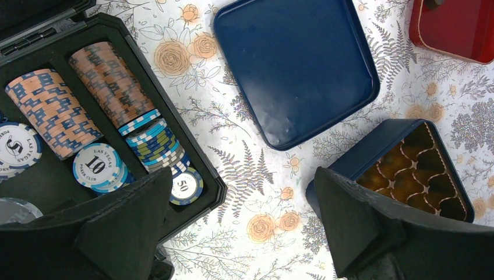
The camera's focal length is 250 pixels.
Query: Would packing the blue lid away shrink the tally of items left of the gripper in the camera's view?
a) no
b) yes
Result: a) no
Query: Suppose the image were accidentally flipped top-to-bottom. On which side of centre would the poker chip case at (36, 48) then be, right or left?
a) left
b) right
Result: a) left
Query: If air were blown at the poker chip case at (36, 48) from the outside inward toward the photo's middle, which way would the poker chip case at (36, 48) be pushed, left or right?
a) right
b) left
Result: a) right
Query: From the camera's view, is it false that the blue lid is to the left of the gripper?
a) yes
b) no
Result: a) yes
